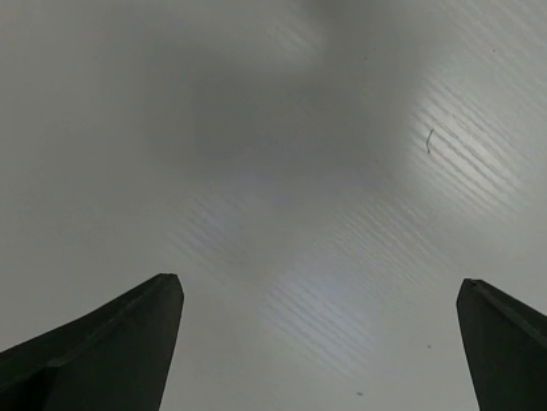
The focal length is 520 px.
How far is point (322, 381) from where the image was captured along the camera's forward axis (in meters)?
0.284

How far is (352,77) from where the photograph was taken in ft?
0.748

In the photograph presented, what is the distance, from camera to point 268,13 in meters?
0.224

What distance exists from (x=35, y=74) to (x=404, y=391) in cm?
24.4

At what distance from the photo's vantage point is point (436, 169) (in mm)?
237

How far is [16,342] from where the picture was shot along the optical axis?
0.982ft

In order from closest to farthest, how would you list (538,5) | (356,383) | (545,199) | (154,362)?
(154,362) → (538,5) → (545,199) → (356,383)

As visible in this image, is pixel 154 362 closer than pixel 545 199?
Yes

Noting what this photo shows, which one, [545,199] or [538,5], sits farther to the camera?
[545,199]

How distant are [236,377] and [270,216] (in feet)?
0.322

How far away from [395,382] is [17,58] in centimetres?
24.5

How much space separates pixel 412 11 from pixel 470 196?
0.088 meters

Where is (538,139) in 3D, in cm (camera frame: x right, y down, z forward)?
(12.0, -3.0, 22.6)

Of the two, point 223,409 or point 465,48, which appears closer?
point 465,48

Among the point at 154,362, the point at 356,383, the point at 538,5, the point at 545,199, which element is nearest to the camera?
the point at 154,362

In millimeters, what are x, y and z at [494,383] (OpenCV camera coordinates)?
(50, 41, 114)

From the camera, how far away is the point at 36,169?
262 mm

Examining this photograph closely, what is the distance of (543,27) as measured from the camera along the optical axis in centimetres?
21.0

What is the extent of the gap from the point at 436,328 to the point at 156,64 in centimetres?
18.8

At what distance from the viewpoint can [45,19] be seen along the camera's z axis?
9.34 inches

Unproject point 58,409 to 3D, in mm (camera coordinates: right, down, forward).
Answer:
(-34, 33, 86)

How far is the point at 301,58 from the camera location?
0.228 metres

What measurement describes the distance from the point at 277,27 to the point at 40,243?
0.529 ft
